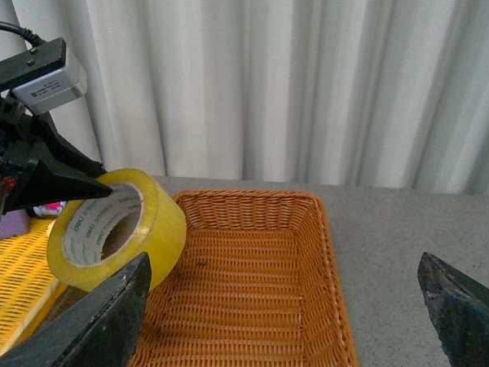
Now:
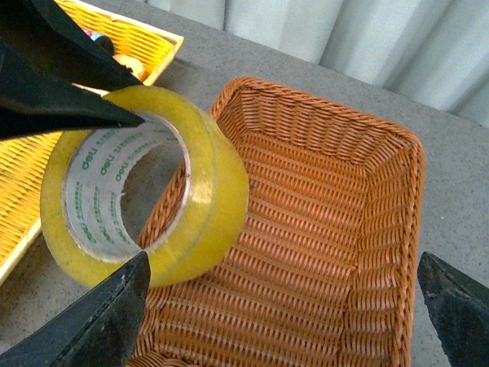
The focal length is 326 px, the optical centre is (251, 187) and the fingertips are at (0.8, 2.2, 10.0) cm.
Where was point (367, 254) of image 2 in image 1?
[306, 283]
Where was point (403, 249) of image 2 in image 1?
[325, 263]
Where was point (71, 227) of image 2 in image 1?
[70, 259]
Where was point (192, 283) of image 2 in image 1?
[168, 343]
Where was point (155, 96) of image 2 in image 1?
[117, 172]
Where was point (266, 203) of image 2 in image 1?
[219, 272]
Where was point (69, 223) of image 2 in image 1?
[68, 257]
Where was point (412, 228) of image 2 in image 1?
[327, 248]
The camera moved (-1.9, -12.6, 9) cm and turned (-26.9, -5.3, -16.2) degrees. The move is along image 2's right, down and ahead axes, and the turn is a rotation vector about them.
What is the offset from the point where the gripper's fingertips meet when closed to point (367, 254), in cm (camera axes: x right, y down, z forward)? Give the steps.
Same point in image 1: (306, 283)
Lens distortion: small
Without the rotation = (306, 283) rotated by (26.9, 5.3, 16.2) degrees = (328, 145)
Parallax in y = 145 - 254 = -109 px
Pixels from centre = 145 - 187 = -42 px
Depth = (focal length * move down - pixels from centre * move ahead) / parallax = (326 * (-12.6) - (-42) * 9) / (-109) = (-4107.6 - (-378)) / (-109) = -3729.6 / (-109) = 34.2 cm
Right of the camera = (x - centre x) * depth / focal length = (367 - 251) * 34.2 / 326 = 12.2 cm
Down from the camera = (y - centre y) * depth / focal length = (254 - 187) * 34.2 / 326 = 7.0 cm
Offset = (right, down, depth) - fingertips = (12.2, 7.0, 34.2) - (0.8, 2.2, 10.0) = (11.4, 4.8, 24.2) cm
Is that point where the fingertips would close? no
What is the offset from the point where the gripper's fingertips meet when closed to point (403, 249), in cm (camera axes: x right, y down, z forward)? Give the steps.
Same point in image 1: (325, 263)
Lens distortion: small
Without the rotation = (325, 263) rotated by (26.9, 5.3, 16.2) degrees = (354, 132)
Parallax in y = 132 - 249 = -117 px
Pixels from centre = 132 - 187 = -55 px
Depth = (focal length * move down - pixels from centre * move ahead) / parallax = (326 * (-12.6) - (-55) * 9) / (-117) = (-4107.6 - (-495)) / (-117) = -3612.6 / (-117) = 30.9 cm
Right of the camera = (x - centre x) * depth / focal length = (403 - 251) * 30.9 / 326 = 14.4 cm
Down from the camera = (y - centre y) * depth / focal length = (249 - 187) * 30.9 / 326 = 5.9 cm
Offset = (right, down, depth) - fingertips = (14.4, 5.9, 30.9) - (0.8, 2.2, 10.0) = (13.6, 3.7, 20.9) cm
Is that point where the fingertips would close? no
